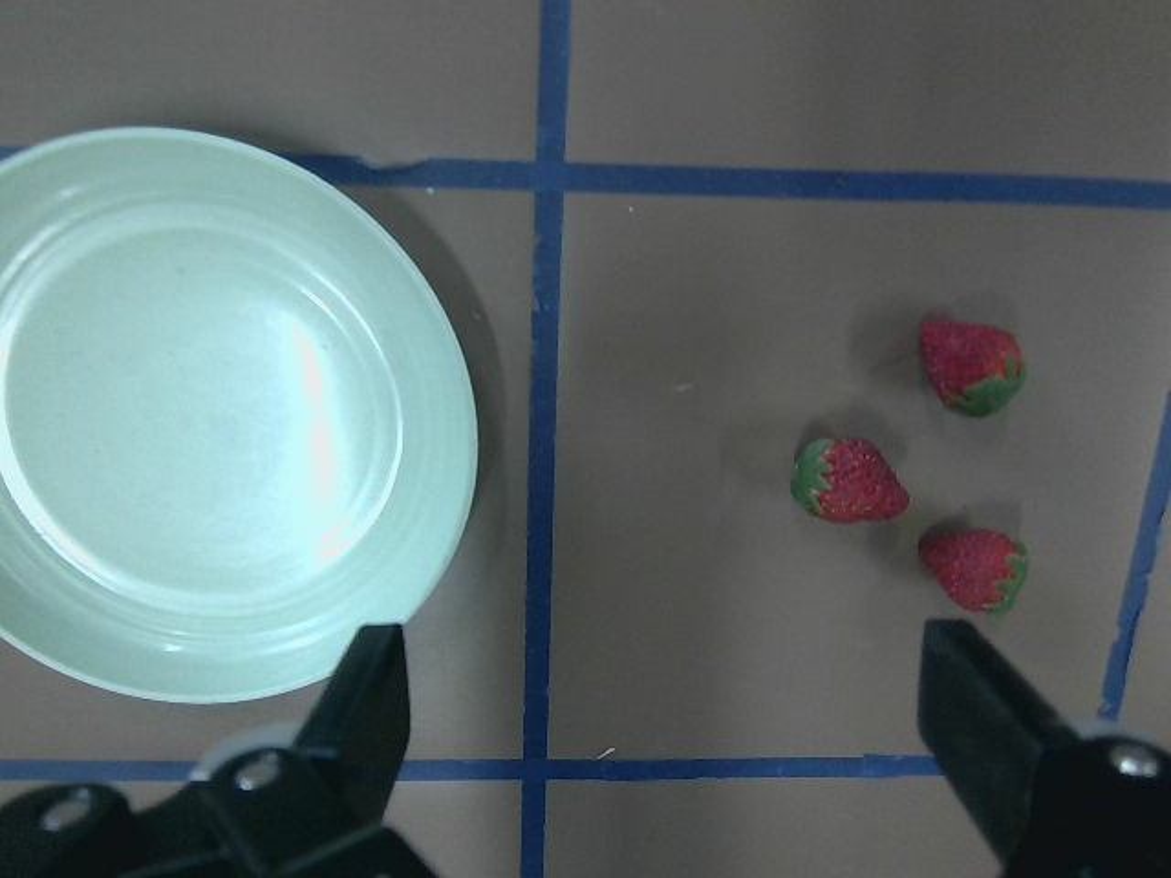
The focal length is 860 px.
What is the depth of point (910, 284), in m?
0.302
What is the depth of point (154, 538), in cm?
30.8
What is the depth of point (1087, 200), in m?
0.296
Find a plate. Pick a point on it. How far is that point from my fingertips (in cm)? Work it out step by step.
Where the fingertips would meet: at (661, 644), depth ≈ 15.9 cm
Plate: at (238, 430), depth ≈ 30.0 cm
Forward = object depth − fingertip depth = 30.0 − 15.9 = 14.1 cm
Right of the fingertips ≈ -13.8 cm
Down from the fingertips ≈ -4.1 cm
Distance = √(forward² + right² + down²) = √(14.1² + (-13.8)² + (-4.1)²) = 20.2 cm
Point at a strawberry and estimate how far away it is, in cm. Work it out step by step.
Position in the image: (844, 483)
Edge pixels: (793, 481), (897, 481)
Span in pixels = 897 − 793 = 104 px
Physical span ≈ 3.5 cm
Distance = focal length × physical span ÷ span in pixels = 860 × 3.5 ÷ 104 = 28.9 cm
